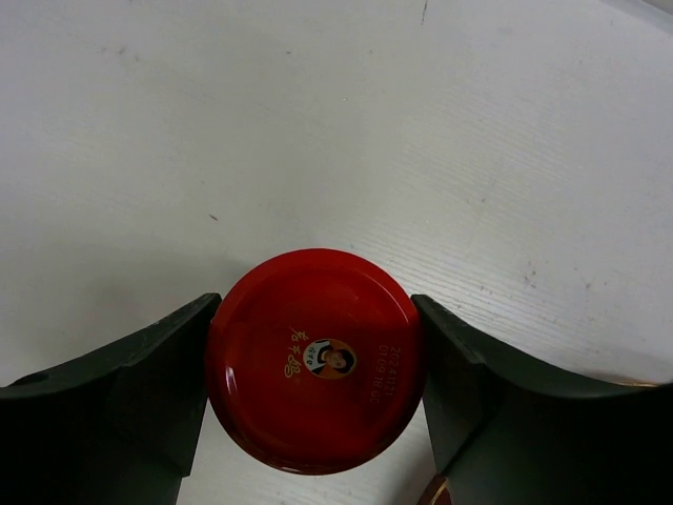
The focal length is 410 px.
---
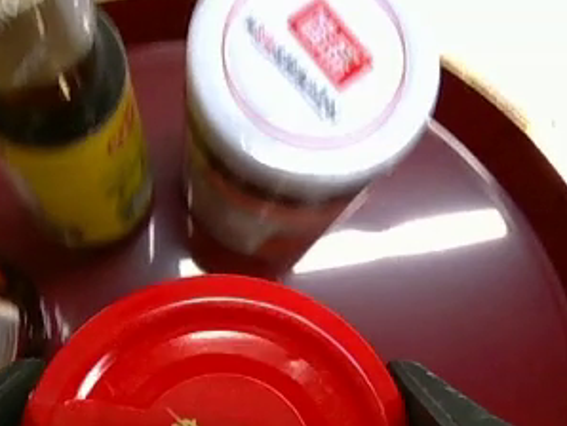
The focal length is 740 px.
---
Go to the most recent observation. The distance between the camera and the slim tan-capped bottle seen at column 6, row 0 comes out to 0.115 meters.
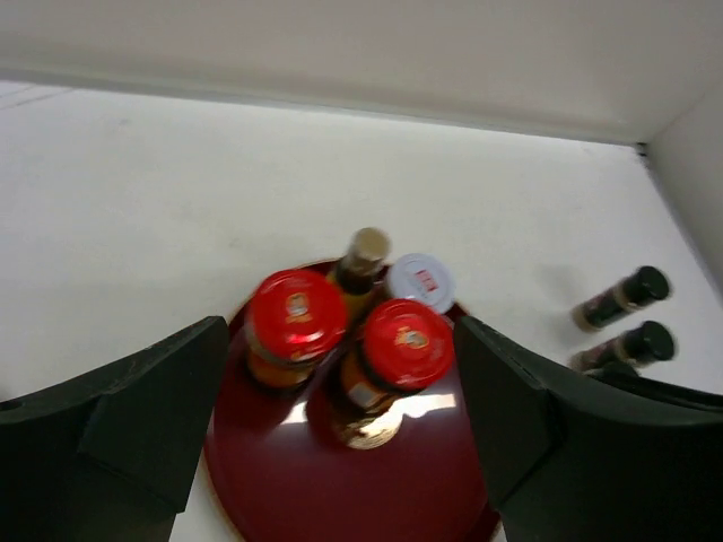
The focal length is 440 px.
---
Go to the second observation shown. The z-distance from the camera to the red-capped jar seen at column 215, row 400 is 0.117 meters.
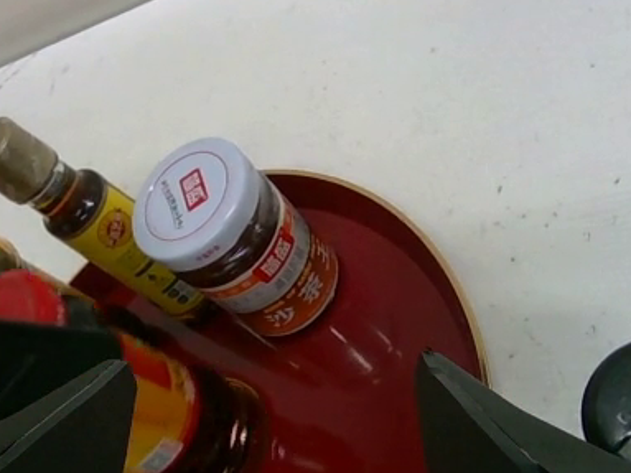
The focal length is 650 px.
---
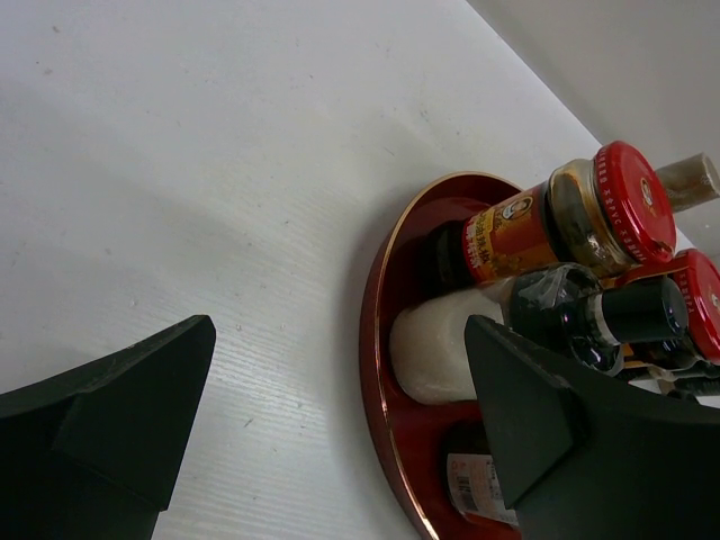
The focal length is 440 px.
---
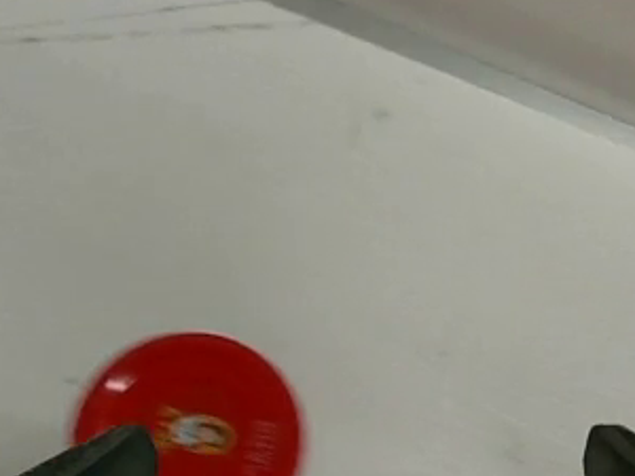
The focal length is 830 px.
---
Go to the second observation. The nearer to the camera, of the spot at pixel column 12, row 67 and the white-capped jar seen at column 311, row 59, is the spot at pixel column 12, row 67.
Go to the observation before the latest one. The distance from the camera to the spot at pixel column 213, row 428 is 0.196 meters.
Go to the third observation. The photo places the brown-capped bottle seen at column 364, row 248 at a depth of 0.313 meters.
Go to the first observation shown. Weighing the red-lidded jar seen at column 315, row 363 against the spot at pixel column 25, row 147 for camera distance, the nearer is the red-lidded jar seen at column 315, row 363.
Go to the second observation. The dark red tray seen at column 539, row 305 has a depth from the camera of 0.278 meters.
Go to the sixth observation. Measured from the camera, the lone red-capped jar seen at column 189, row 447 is 0.233 meters away.
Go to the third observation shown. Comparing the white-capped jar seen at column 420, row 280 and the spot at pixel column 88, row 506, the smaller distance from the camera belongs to the spot at pixel column 88, row 506.
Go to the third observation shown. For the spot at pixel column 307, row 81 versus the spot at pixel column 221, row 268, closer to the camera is the spot at pixel column 221, row 268.
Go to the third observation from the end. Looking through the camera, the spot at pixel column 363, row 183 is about 0.371 meters away.
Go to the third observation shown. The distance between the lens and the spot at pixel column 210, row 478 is 0.352 meters.
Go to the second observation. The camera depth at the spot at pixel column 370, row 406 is 0.121 meters.
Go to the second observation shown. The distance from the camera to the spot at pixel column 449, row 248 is 0.279 meters.
